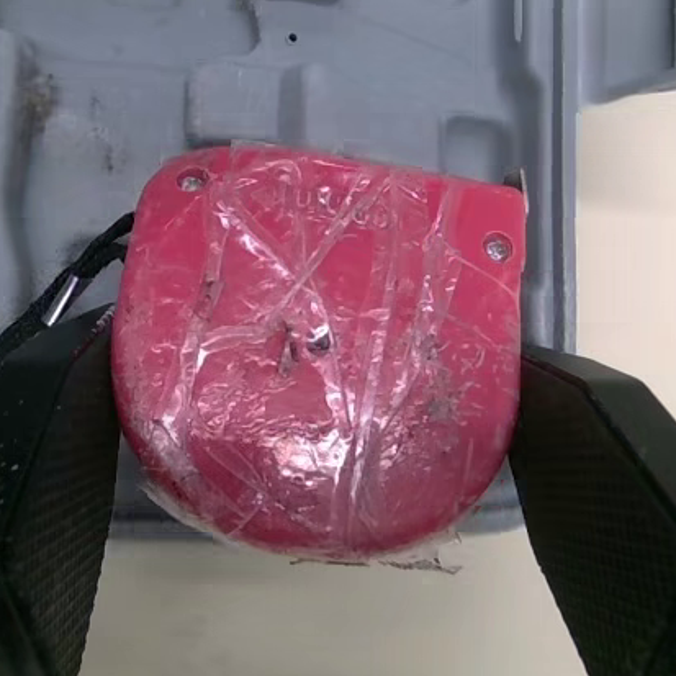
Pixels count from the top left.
**Question:** Let's figure out how wide the tape measure is. Measure in inches.
**Answer:** I'd put it at 2.2 in.

**Question:** Could you estimate how far the tape measure is from the camera, in inches?
**Answer:** About 3.3 in.

